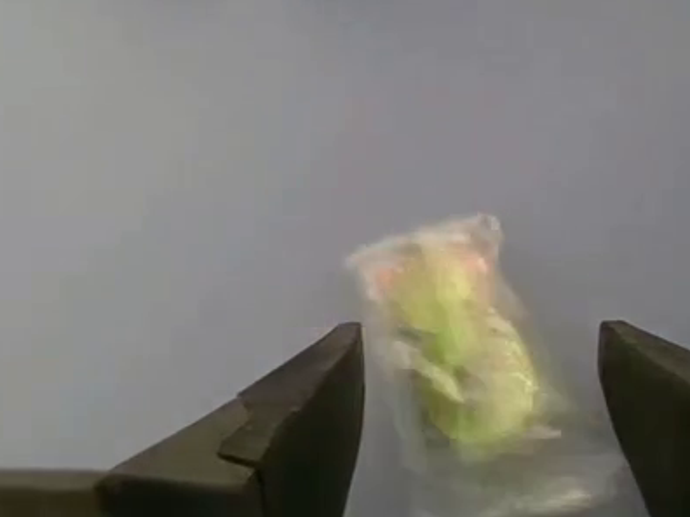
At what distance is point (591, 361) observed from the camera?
11.0cm

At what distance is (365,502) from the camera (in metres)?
0.11

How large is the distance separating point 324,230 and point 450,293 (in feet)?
0.14

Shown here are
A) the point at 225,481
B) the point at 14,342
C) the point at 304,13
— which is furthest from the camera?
the point at 304,13

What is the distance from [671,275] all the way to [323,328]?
0.08 metres

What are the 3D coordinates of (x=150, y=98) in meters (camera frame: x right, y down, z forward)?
(-0.065, -0.054, 0.202)

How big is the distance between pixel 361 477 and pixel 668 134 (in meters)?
0.11

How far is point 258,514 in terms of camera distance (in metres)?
0.06

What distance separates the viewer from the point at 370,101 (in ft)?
0.56

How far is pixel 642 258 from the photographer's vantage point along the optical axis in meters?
0.12

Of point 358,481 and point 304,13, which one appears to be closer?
point 358,481

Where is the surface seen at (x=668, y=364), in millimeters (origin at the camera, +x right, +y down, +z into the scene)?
(47, 16, 76)

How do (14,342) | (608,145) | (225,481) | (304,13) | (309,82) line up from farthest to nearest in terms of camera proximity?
(304,13)
(309,82)
(14,342)
(608,145)
(225,481)

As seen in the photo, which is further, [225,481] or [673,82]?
[673,82]

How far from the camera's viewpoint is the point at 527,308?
12.0cm

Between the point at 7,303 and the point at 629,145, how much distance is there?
17.1cm

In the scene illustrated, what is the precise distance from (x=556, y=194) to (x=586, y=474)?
6.7 cm

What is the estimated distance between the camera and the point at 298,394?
0.08 metres

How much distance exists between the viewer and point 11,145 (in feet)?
0.68

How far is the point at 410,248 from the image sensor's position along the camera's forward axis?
0.12 metres

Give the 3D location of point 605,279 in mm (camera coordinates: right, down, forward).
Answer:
(58, 5, 119)

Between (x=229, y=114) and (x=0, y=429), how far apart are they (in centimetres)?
10.5

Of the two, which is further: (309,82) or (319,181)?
(309,82)
